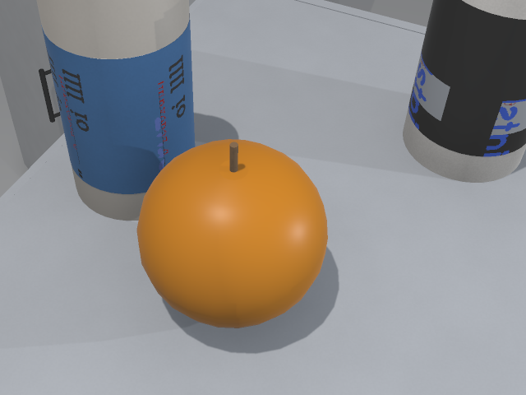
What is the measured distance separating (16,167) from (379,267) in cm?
194.0

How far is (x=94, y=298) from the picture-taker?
0.25 meters

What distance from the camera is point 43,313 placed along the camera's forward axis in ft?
0.82

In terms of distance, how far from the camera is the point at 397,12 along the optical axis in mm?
2711

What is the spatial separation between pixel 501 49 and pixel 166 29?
119mm

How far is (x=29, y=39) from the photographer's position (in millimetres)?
1500

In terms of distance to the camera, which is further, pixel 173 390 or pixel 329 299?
pixel 329 299

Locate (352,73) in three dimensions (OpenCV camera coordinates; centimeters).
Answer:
(4.4, -6.1, 35.3)

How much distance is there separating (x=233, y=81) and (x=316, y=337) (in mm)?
148

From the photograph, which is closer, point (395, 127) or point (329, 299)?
point (329, 299)

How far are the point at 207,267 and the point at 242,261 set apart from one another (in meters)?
0.01

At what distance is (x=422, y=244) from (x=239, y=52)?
14.5 centimetres

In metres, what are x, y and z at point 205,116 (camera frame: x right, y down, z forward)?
(-0.026, -0.037, 0.326)

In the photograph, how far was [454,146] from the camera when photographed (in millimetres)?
292

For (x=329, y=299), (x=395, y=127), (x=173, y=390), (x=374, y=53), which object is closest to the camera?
(x=173, y=390)

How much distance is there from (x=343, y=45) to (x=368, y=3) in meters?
2.50

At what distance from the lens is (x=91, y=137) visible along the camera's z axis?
0.826ft

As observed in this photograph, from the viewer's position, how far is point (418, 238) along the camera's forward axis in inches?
11.02

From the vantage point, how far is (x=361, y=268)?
26.8 centimetres

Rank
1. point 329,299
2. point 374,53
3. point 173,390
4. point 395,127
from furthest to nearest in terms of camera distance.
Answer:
point 374,53 → point 395,127 → point 329,299 → point 173,390

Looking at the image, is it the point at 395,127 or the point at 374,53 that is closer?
the point at 395,127

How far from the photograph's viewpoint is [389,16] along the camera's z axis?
8.833ft

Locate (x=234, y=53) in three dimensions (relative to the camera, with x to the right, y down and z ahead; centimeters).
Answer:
(-1.4, -7.2, 36.1)
